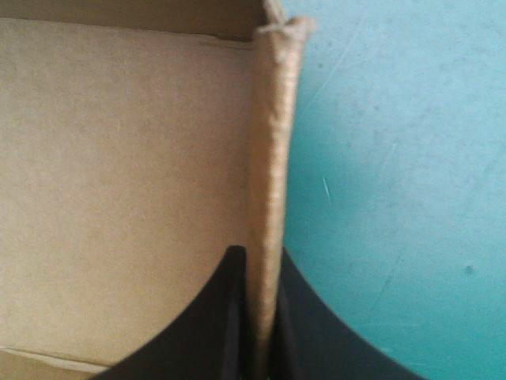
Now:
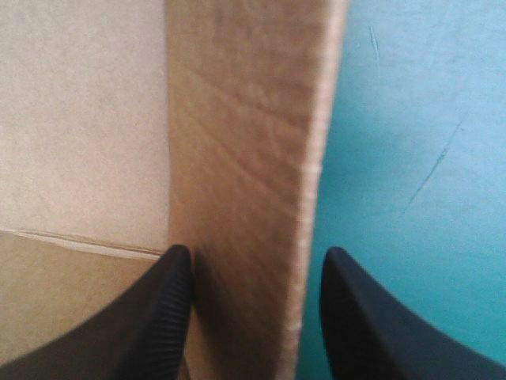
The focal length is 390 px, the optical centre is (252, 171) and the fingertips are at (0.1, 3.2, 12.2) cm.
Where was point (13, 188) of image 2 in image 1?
[3, 310]
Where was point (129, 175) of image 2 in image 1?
[112, 301]
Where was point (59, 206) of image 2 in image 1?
[46, 326]
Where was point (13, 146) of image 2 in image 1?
[6, 273]
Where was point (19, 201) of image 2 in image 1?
[9, 321]
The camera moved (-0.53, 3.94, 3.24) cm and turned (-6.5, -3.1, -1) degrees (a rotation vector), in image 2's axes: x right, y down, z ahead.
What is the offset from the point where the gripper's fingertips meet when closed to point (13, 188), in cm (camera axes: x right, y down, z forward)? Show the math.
In image 1: (3, 310)
Lens distortion: small
Without the rotation = (3, 310) rotated by (6.5, 3.1, 1) degrees = (37, 255)
Disparity in y = 255 − 188 = 67 px
Pixels from centre = 255 − 171 = 84 px
Depth = (focal length × move down − pixels from centre × move ahead) ÷ disparity = (390 × 3.94 − 84 × 3.24) ÷ 67 = (1536.6 − 272.16) ÷ 67 = 1264.44 ÷ 67 = 18.9 cm
Right of the camera = (x − centre x) × depth ÷ focal length = (13 − 252) × 18.9 ÷ 390 = -11.6 cm
Down from the camera = (y − centre y) × depth ÷ focal length = (188 − 171) × 18.9 ÷ 390 = 0.8 cm
From the fingertips = (right, down, depth) − fingertips = (-11.6, 0.8, 18.9) − (0.1, 3.2, 12.2) = (-11.7, -2.4, 6.7) cm
Would closing now pinch that exact spot? no
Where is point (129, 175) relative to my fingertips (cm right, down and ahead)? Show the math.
In image 1: (112, 301)
Lens distortion: small
Without the rotation = (112, 301) rotated by (6.5, 3.1, 1) degrees = (137, 249)
Disparity in y = 249 − 175 = 74 px
Pixels from centre = 249 − 171 = 78 px
Depth = (focal length × move down − pixels from centre × move ahead) ÷ disparity = (390 × 3.94 − 78 × 3.24) ÷ 74 = (1536.6 − 252.72) ÷ 74 = 1283.88 ÷ 74 = 17.3 cm
Right of the camera = (x − centre x) × depth ÷ focal length = (129 − 252) × 17.3 ÷ 390 = -5.5 cm
Down from the camera = (y − centre y) × depth ÷ focal length = (175 − 171) × 17.3 ÷ 390 = 0.2 cm
From the fingertips = (right, down, depth) − fingertips = (-5.5, 0.2, 17.3) − (0.1, 3.2, 12.2) = (-5.6, -3.0, 5.1) cm
Would closing now pinch that exact spot? no
